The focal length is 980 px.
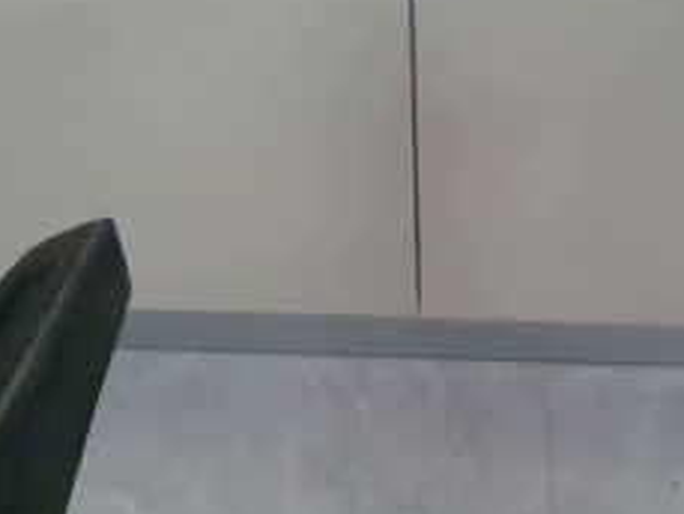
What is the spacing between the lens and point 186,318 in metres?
1.04

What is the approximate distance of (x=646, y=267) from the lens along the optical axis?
2.797 feet

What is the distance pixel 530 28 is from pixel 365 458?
0.45 m

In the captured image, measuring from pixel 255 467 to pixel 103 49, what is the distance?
16.66 inches

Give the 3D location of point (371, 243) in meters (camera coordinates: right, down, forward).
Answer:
(0.028, -0.012, 0.873)

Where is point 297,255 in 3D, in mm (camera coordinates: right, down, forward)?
(-39, -1, 891)

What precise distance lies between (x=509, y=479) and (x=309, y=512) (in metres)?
0.19

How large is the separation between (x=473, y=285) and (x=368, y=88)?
22.9 centimetres

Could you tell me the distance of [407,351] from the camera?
1.04 metres

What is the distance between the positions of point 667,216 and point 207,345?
0.51 meters

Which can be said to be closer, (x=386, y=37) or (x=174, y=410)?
(x=386, y=37)

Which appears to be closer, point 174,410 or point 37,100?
point 37,100

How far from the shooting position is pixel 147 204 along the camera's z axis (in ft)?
2.85

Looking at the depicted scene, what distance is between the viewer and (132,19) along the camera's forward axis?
2.438 ft

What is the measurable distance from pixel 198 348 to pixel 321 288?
8.48 inches

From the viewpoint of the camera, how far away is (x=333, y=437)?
3.191 ft

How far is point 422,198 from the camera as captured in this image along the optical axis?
83.1 cm

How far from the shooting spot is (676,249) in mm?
834

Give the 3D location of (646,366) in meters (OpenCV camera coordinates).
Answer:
(0.325, 0.116, 1.008)

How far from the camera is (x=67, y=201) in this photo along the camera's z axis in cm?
87.5
